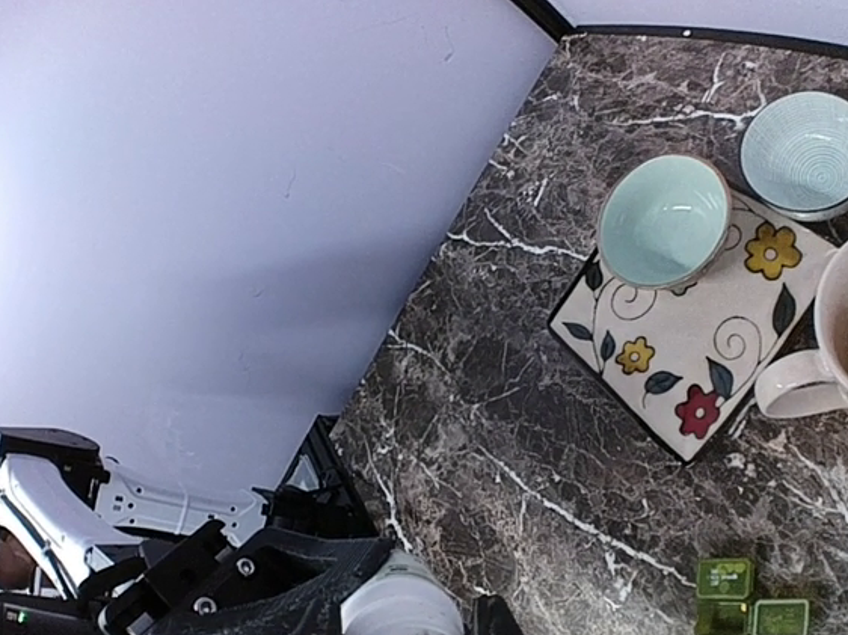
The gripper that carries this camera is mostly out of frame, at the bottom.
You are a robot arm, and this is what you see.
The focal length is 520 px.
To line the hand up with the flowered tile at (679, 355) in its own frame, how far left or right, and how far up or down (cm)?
22.1 cm to the right; 7.5 cm down.
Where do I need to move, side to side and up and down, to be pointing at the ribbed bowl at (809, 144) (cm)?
31.7 cm to the right; 11.1 cm up.
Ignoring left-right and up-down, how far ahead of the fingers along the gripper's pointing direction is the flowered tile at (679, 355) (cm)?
28.2 cm.
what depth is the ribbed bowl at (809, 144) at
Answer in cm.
29.6 cm.
